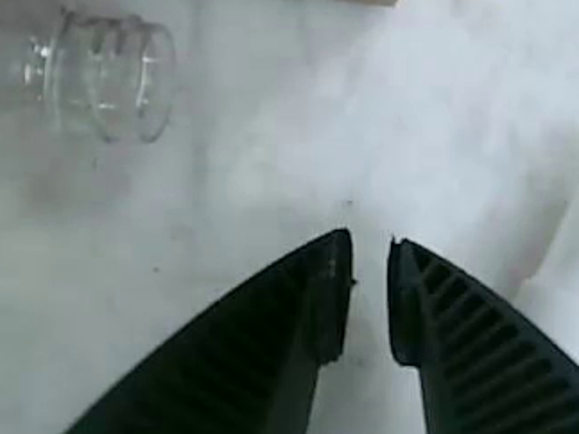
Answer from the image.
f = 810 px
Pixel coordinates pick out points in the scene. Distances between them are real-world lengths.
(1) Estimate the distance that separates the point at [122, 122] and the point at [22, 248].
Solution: 1.1 inches
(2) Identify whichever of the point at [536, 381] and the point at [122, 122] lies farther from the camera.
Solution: the point at [122, 122]
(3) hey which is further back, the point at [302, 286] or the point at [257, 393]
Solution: the point at [302, 286]
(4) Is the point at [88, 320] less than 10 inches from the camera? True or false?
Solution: true
